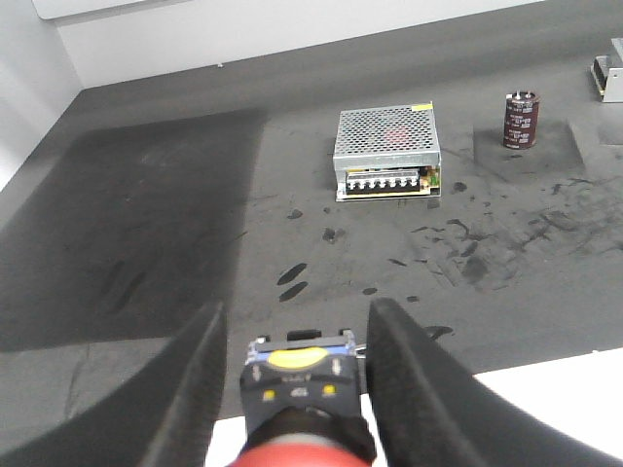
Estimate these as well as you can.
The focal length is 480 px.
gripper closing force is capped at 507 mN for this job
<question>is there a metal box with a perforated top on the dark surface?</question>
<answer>yes, there's a silver box with a perforated top sitting on it.</answer>
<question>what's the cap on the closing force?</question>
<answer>507 mN</answer>
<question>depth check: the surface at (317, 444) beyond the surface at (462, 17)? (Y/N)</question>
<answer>N.</answer>
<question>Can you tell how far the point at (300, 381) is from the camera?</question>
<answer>103 mm.</answer>
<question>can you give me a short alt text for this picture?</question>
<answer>a gripper's view of a dark, scuffed surface with a perforated metal power supply and a small dark cylinder on it.</answer>
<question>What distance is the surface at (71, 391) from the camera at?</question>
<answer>335 mm.</answer>
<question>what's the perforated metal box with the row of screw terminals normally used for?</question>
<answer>it looks like a power supply, which normally turns mains power into low-voltage dc for electronics.</answer>
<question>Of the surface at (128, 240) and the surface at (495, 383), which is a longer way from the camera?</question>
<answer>The surface at (128, 240).</answer>
